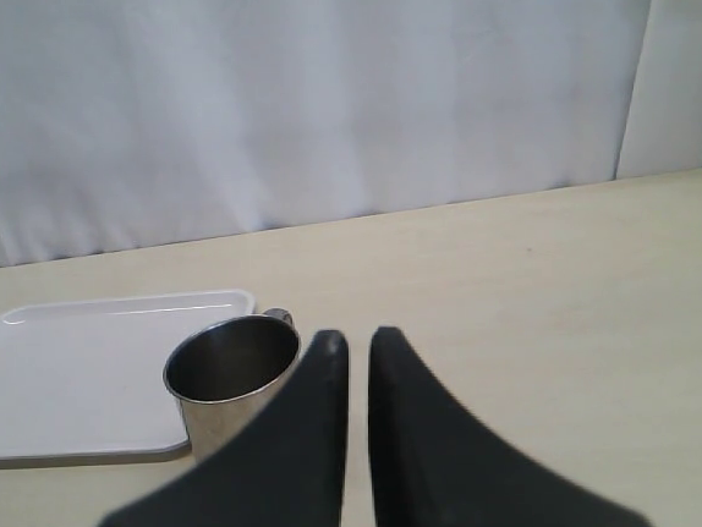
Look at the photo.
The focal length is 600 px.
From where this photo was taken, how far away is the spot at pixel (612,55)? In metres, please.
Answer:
0.651m
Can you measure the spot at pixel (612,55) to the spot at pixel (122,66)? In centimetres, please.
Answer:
52.0cm
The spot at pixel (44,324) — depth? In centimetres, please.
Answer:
59.3cm
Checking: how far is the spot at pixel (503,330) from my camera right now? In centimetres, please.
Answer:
49.0cm
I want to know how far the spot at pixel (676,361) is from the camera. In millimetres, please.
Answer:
436mm
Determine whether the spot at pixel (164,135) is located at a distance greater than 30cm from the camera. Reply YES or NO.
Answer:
YES
